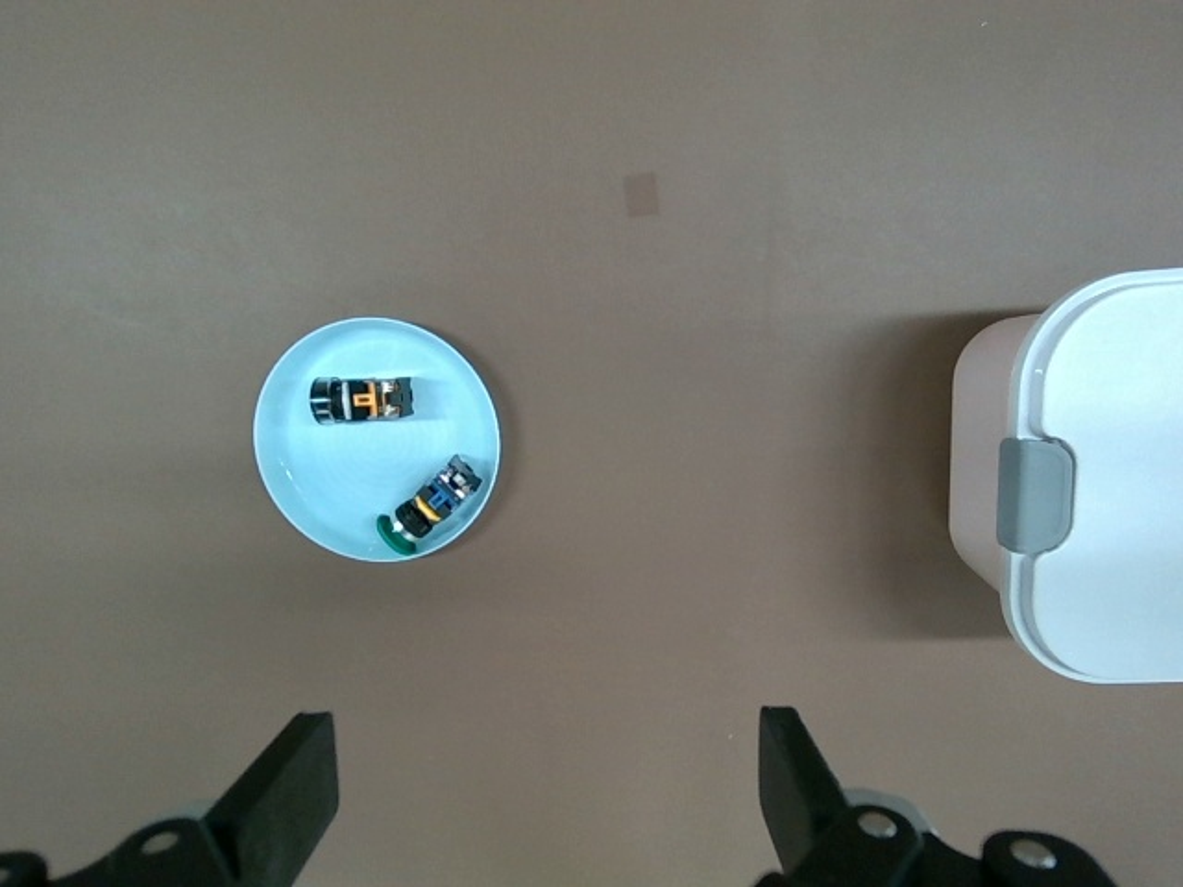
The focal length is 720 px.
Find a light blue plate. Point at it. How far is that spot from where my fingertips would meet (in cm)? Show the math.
Where the fingertips would meet: at (552, 722), depth ≈ 16.4 cm
Light blue plate: at (329, 475), depth ≈ 55.4 cm
Forward = object depth − fingertip depth = 55.4 − 16.4 = 39.0 cm
Right of the fingertips ≈ -19.7 cm
Down from the fingertips ≈ -4.4 cm
Straight-line distance = √(forward² + right² + down²) = √(39.0² + (-19.7)² + (-4.4)²) = 43.9 cm
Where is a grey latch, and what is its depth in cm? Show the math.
Location: (1037, 470)
Opposite edges: (1031, 554), (1038, 439)
Size in the image = √((1038 − 1031)² + (554 − 439)²) = 115 px
True size ≈ 6.4 cm
Distance = focal length × true size ÷ size in the image = 720 × 6.4 ÷ 115 = 40.1 cm
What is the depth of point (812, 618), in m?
0.57
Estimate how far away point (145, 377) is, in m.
0.55
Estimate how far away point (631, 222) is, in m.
0.52
